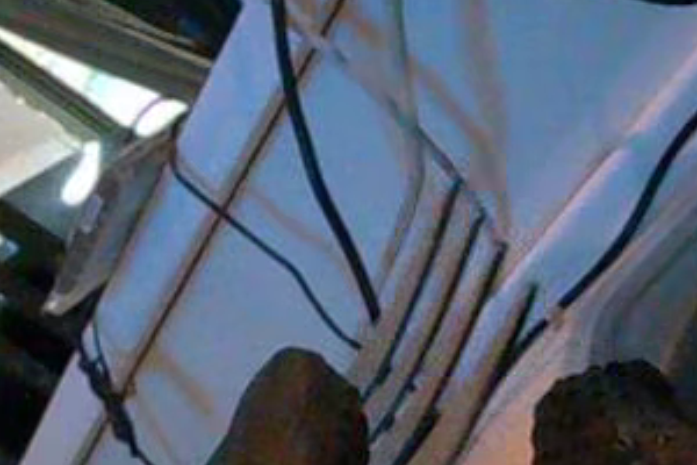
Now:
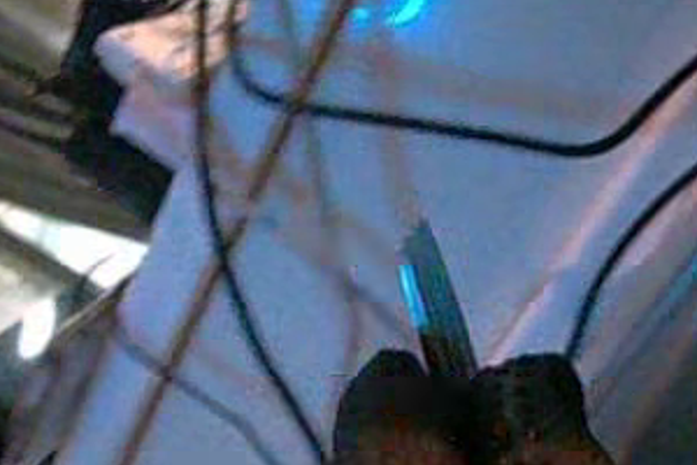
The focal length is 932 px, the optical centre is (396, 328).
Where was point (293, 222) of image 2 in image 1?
[365, 59]
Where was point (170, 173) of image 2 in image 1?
[238, 5]
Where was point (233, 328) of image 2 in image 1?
[294, 166]
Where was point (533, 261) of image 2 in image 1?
[607, 122]
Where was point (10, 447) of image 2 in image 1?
[62, 273]
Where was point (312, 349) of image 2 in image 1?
[370, 198]
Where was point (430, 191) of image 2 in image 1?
[509, 39]
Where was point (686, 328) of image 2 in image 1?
out of view
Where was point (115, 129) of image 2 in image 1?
out of view
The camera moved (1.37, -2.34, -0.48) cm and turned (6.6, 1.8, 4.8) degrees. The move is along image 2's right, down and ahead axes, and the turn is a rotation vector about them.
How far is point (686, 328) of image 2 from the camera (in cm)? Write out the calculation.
In image 1: out of view, so can't triangulate
Depth ~ 39.0 cm
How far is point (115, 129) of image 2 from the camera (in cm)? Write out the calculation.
In image 1: out of view, so can't triangulate
Depth ~ 56.4 cm
